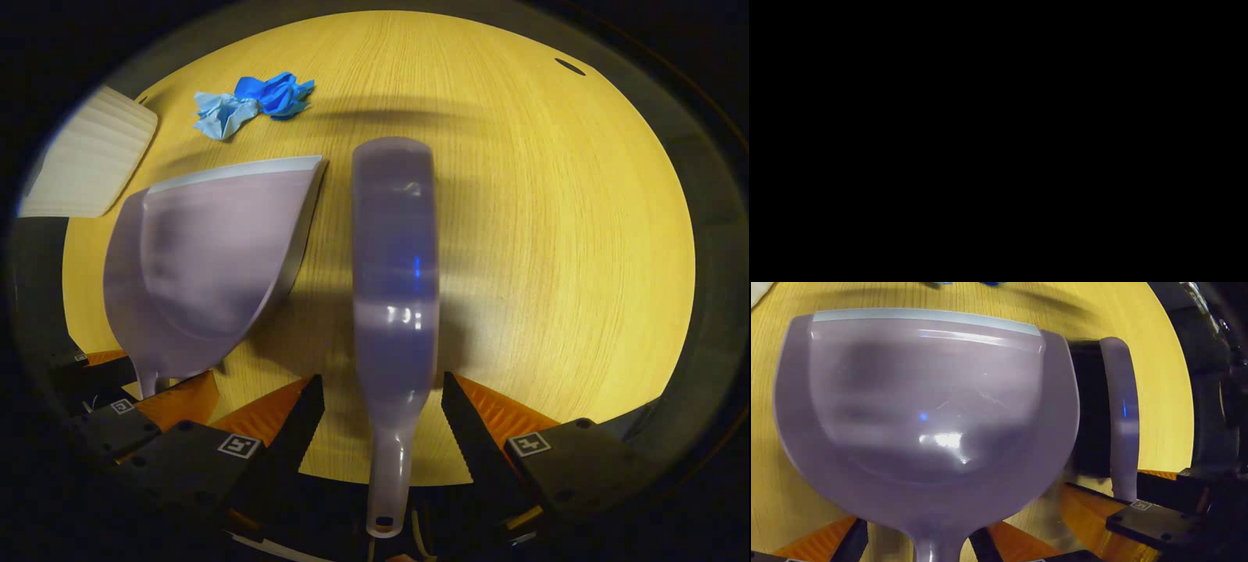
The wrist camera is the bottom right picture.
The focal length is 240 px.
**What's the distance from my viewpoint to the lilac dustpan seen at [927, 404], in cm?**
Roughly 14.9 cm from the viewpoint.

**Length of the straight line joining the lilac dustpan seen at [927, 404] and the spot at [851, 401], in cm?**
It comes to 5.2 cm.

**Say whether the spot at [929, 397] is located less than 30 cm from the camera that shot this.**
Yes.

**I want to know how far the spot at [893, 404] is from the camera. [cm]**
About 14.0 cm from the camera.

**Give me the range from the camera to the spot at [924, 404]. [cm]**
Around 14.8 cm.

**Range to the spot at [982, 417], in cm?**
16.1 cm.

